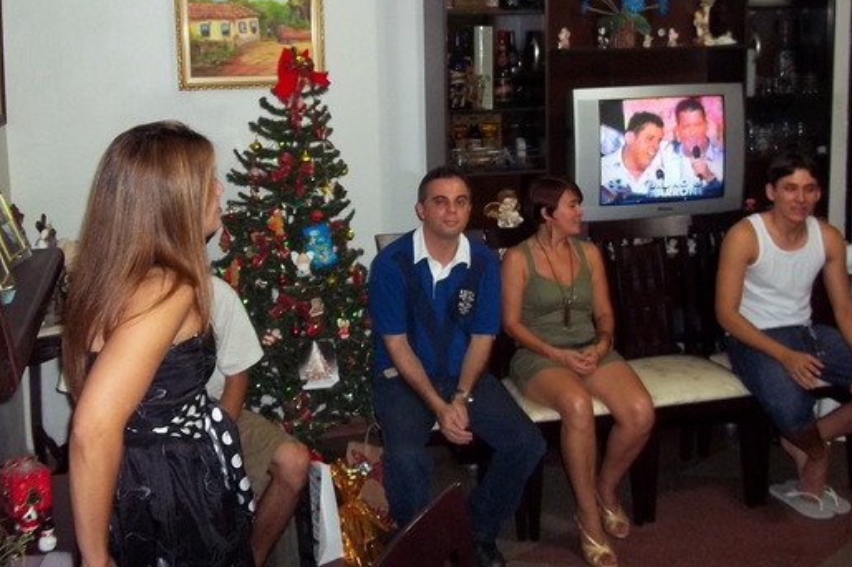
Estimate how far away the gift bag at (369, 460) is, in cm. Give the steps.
Edge pixels: (357, 440), (387, 513)
Real size ~ 27.9 cm
Apparent size = sqrt((387 - 357)**2 + (513 - 440)**2) = 79 px
Focal length ~ 980 px
Distance from the camera = focal length * real size / apparent size = 980 * 27.9 / 79 = 346.1 cm
